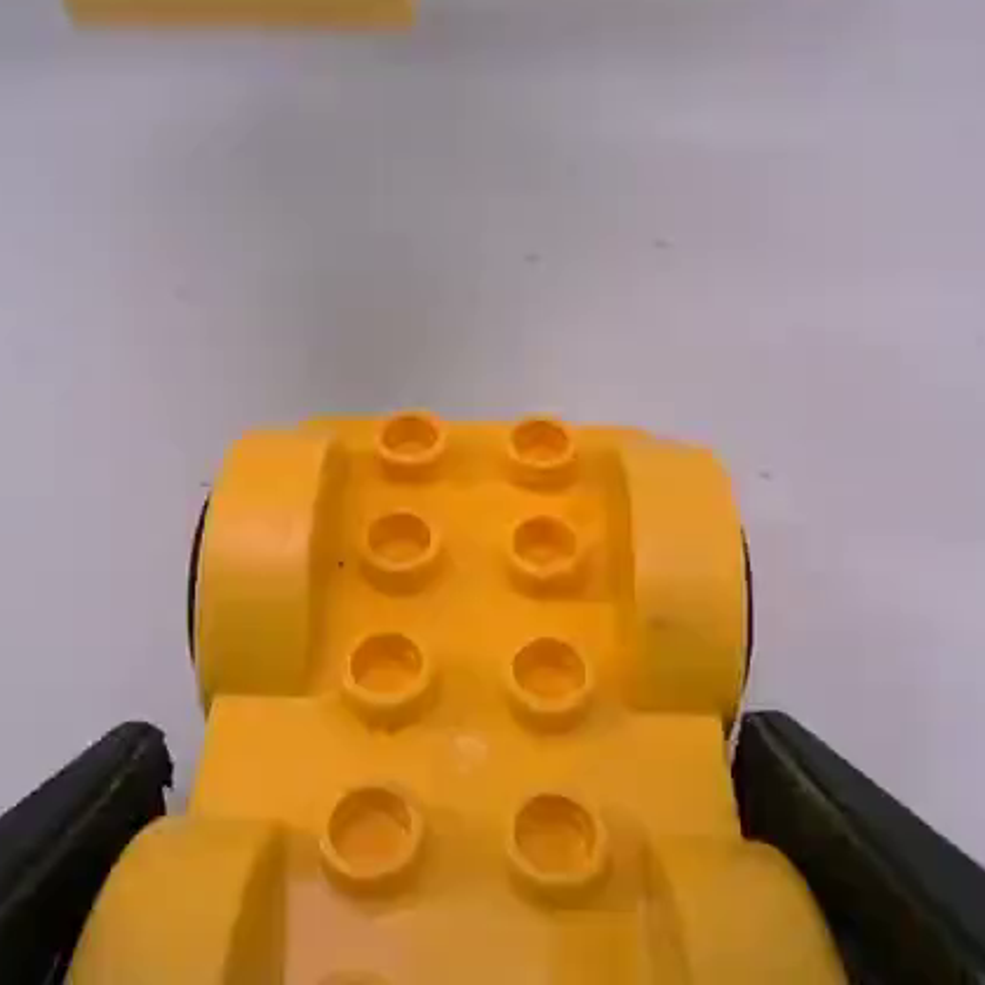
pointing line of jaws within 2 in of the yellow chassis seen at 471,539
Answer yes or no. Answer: Yes.
